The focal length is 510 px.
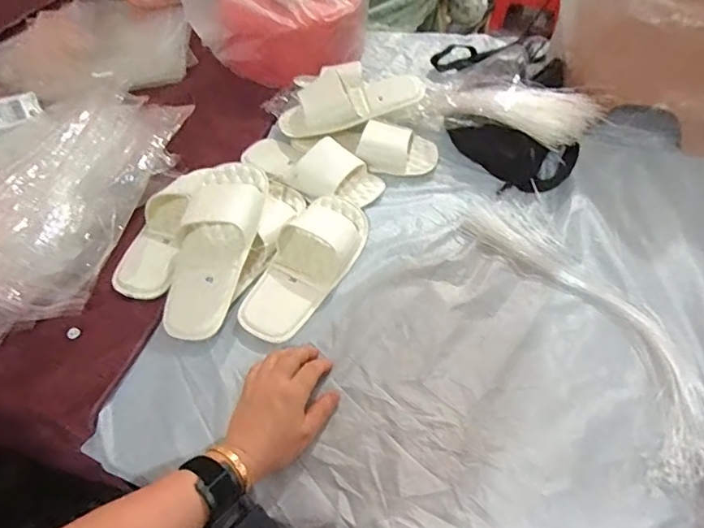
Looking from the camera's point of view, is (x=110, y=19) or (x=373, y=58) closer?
(x=373, y=58)

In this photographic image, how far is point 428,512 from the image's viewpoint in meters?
0.469

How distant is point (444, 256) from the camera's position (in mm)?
673

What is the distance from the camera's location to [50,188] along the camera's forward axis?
2.086 ft

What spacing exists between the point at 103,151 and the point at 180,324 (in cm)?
29.5

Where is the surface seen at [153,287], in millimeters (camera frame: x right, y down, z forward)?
(-254, 29, 642)

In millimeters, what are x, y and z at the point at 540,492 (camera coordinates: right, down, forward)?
(175, 213, 480)

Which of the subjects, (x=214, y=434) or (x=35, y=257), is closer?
(x=214, y=434)

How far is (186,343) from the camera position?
0.590 m

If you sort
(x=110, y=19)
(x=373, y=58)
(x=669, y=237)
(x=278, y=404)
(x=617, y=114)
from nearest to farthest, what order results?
1. (x=278, y=404)
2. (x=669, y=237)
3. (x=617, y=114)
4. (x=373, y=58)
5. (x=110, y=19)

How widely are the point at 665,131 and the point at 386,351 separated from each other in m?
0.564

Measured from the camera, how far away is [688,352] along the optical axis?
0.560 metres

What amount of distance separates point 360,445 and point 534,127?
0.512 metres

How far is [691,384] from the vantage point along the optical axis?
1.755 feet

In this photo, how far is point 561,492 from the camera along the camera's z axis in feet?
1.578

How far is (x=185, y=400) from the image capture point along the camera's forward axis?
558 mm

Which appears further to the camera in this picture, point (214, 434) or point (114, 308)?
point (114, 308)

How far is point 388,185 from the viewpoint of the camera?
0.767m

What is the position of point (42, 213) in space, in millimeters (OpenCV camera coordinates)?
(-384, -63, 621)

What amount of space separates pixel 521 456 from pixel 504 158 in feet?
1.333

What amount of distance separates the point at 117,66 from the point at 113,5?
0.282 metres

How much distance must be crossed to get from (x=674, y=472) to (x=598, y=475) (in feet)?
0.223

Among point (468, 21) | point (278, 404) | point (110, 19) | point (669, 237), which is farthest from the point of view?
point (468, 21)
